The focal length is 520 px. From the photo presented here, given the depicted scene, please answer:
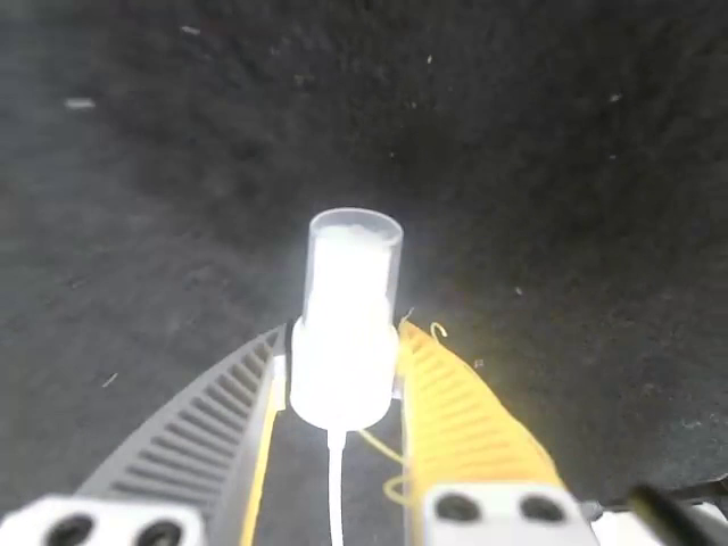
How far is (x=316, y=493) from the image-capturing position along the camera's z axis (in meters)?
0.198

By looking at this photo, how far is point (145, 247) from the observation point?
0.141 m

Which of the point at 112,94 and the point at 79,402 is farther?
the point at 79,402

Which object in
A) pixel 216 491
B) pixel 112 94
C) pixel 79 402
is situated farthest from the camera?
pixel 79 402

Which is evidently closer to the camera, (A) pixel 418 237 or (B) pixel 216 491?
(B) pixel 216 491

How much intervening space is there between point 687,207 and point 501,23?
0.076 m

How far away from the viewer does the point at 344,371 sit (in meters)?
0.119

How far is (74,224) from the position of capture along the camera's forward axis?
13.6 centimetres

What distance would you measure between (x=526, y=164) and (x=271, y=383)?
8.5 cm

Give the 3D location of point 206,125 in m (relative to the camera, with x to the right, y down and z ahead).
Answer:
(-0.035, -0.034, 0.125)

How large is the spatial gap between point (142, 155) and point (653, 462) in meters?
0.212

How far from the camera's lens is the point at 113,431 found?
0.173 m

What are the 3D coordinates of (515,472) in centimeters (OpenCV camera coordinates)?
(2.7, 3.3, 8.3)

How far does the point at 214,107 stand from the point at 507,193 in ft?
0.258

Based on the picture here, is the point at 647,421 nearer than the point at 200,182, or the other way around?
the point at 200,182

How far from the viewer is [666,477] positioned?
0.680ft

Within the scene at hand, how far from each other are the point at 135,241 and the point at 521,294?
0.112 m

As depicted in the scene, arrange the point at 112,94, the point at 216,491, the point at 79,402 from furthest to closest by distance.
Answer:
the point at 79,402 > the point at 112,94 > the point at 216,491

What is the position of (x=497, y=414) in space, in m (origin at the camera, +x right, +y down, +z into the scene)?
(0.028, 0.028, 0.098)

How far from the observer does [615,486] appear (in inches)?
8.19

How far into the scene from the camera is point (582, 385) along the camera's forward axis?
0.585 feet

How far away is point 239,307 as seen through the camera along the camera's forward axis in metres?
0.153

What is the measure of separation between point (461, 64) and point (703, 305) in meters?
0.112
